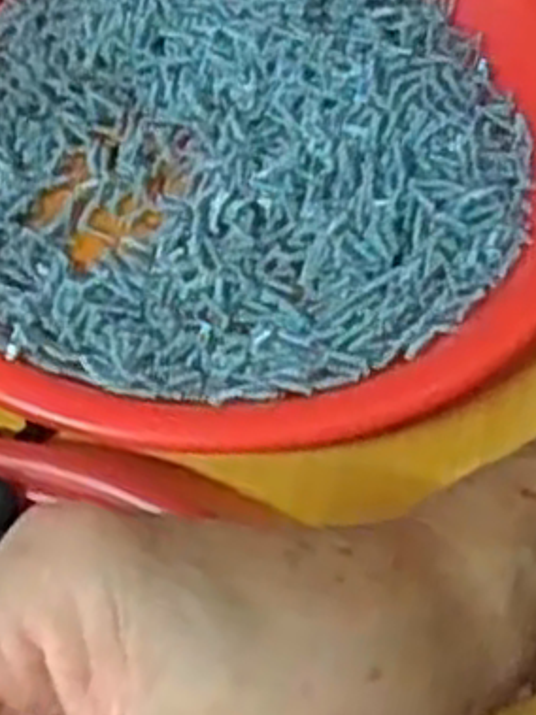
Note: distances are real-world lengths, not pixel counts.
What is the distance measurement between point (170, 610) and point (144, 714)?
0.016m

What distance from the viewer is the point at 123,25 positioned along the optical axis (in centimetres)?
42.1

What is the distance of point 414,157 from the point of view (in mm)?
392

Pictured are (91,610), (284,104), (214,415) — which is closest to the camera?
(91,610)

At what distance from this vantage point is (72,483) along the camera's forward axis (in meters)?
0.322

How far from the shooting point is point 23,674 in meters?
0.206

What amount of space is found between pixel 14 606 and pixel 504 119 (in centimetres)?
26.2

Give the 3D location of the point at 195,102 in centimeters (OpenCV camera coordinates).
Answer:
(-2.2, -7.8, 40.8)

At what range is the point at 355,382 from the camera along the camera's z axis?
35.2cm

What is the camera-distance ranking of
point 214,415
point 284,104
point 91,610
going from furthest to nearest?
1. point 284,104
2. point 214,415
3. point 91,610

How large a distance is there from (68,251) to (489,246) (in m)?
0.120

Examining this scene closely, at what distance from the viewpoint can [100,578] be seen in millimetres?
206

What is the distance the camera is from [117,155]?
16.01 inches

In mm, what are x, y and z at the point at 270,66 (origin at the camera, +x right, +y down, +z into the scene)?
(1, -87, 401)

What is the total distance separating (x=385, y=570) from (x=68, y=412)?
13.3cm

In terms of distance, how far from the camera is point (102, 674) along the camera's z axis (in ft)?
0.675

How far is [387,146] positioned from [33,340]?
11.9 cm

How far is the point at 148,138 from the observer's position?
0.407 metres

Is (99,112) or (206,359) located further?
(99,112)

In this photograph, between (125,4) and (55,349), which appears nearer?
(55,349)

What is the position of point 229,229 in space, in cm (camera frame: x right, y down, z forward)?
(-1.1, -3.7, 38.6)

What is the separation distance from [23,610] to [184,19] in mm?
256

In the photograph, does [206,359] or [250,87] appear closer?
[206,359]
